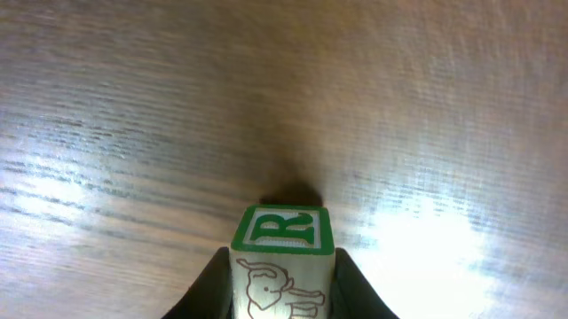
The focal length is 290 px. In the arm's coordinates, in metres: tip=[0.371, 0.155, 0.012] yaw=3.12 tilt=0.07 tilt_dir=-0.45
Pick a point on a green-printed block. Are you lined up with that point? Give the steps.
Green-printed block: pixel (280, 229)
Spot straight below the gripper: (280, 264)
Offset right in the picture ≈ 0.000 m
Offset up in the picture ≈ 0.014 m
Picture right, in the arm's axes = (cos(yaw), sin(yaw)) = (cos(3.12), sin(3.12)) = (-1.000, 0.022)
Picture up, in the arm's axes = (-sin(yaw), cos(yaw)) = (-0.022, -1.000)
Move = offset right × picture right + offset up × picture up = 0.000 × (-1.000, 0.022) + 0.014 × (-0.022, -1.000) = (0.000, -0.014) m
New position = tip + move = (0.371, 0.155) + (0.000, -0.014) = (0.371, 0.141) m
Length of the move = √(0.000² + (-0.014)²) = 0.014 m
Lined up (within 0.02 m)? 0.014 < 0.02, so yes
